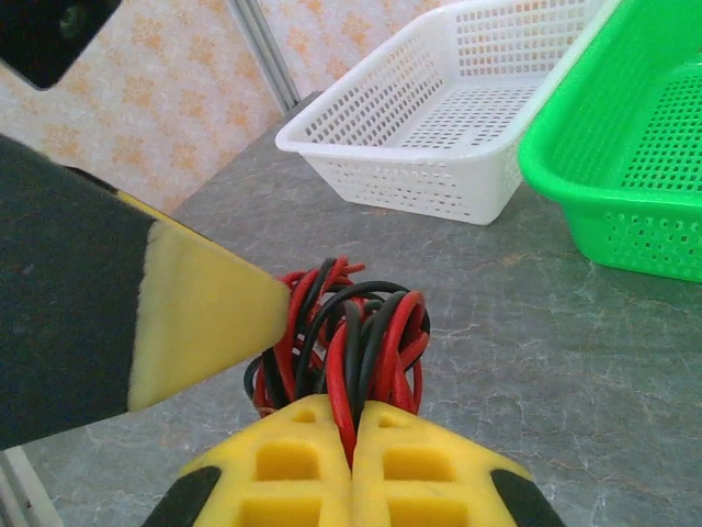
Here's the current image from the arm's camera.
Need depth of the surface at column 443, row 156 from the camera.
roughly 31.6 centimetres
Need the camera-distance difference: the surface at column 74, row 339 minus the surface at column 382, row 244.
roughly -36.5 centimetres
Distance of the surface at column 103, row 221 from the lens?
roughly 7.5 centimetres
